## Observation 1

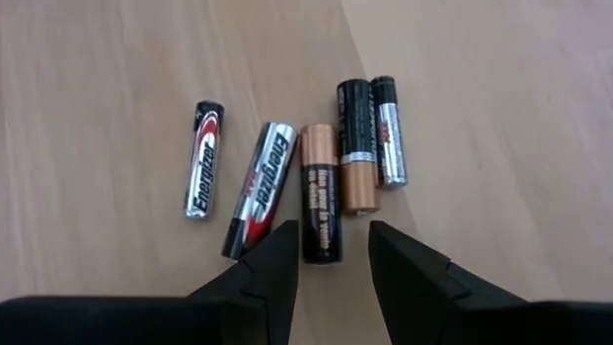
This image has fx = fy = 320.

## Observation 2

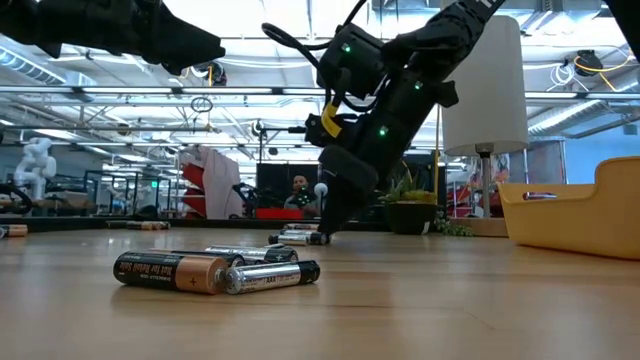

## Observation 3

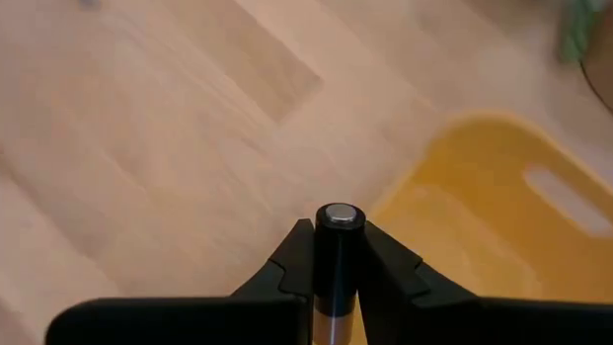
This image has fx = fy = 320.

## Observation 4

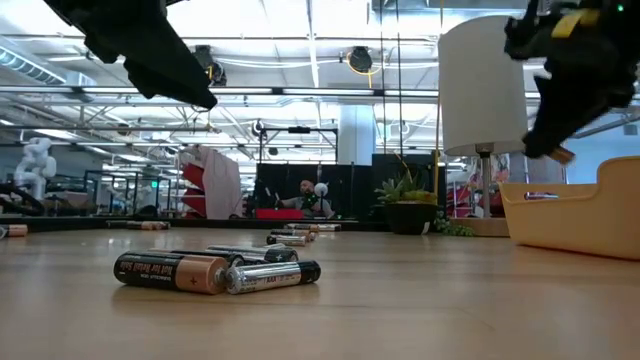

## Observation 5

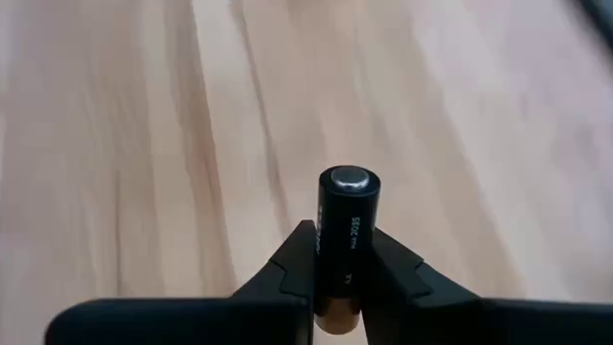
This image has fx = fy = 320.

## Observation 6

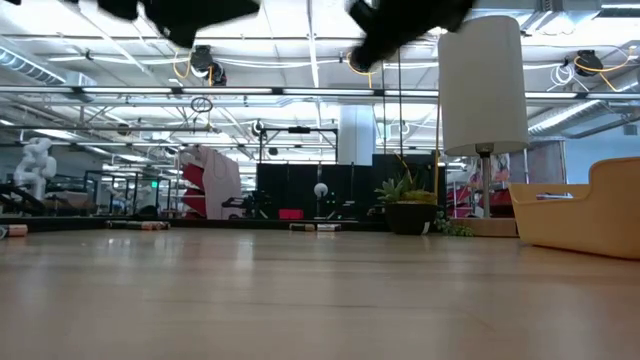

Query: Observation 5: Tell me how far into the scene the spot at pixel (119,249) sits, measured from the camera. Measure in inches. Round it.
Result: 8 inches
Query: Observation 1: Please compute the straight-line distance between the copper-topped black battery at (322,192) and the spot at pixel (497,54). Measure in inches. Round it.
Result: 4 inches
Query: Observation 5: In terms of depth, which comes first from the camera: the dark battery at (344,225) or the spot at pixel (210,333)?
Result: the spot at pixel (210,333)
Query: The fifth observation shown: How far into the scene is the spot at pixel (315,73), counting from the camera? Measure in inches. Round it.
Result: 12 inches
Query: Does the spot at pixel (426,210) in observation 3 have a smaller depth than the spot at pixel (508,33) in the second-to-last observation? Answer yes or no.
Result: yes
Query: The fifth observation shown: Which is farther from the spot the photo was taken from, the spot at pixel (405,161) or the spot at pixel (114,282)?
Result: the spot at pixel (405,161)
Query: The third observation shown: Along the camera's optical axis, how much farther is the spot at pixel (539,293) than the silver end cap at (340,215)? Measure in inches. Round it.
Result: 4 inches
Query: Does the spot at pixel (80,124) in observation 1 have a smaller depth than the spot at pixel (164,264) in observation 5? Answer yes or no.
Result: yes
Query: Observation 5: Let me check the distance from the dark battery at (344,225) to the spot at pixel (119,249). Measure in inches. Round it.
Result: 8 inches
